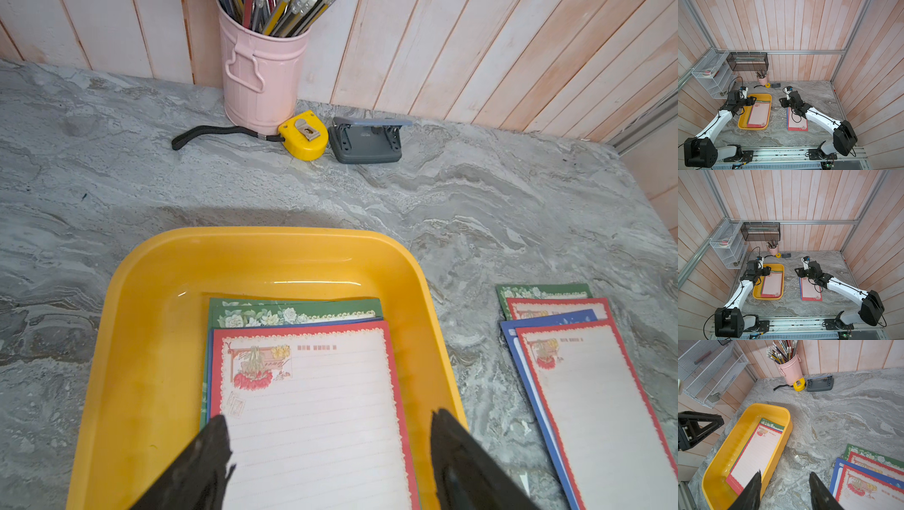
Question: Compute the lateral displacement of the yellow storage box located at (x=152, y=353) from the center of the fingertips. Measure in cm. Just the number. Count left as positive.
Answer: 14.3

Question: How far is the yellow storage box located at (x=152, y=353) beyond where the jaws currently end, along the gripper axis? Measure in cm. Just the number.
Answer: 11.0

